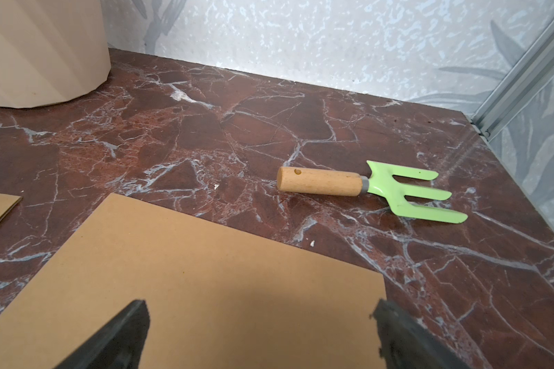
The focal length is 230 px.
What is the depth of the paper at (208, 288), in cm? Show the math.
Real size: about 25.3 cm
Opposite edges: (24, 288), (384, 288)
Size in the image = 384 - 24 = 360 px
Depth = focal length * real size / size in the image = 230 * 25.3 / 360 = 16.2 cm
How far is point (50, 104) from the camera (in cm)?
28.5
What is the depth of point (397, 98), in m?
0.415
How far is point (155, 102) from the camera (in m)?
0.311
